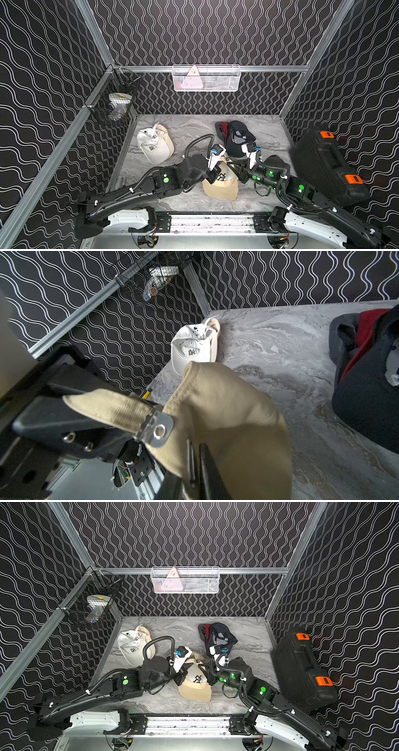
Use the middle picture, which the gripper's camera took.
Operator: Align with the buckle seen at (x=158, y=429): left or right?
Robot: left
